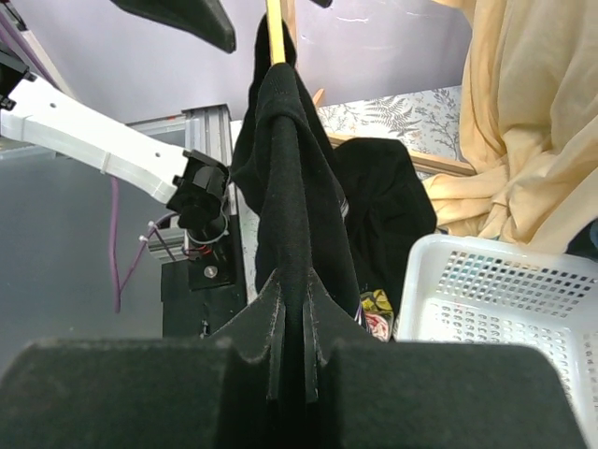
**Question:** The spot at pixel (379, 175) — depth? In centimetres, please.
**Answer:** 59.8 centimetres

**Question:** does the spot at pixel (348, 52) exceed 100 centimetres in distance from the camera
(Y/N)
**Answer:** N

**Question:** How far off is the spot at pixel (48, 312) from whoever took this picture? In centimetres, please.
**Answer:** 54.2 centimetres

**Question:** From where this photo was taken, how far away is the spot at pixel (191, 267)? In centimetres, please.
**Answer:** 55.8 centimetres

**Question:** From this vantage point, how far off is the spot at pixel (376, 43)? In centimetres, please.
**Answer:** 71.3 centimetres

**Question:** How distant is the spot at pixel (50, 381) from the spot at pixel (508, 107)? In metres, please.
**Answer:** 0.618 metres

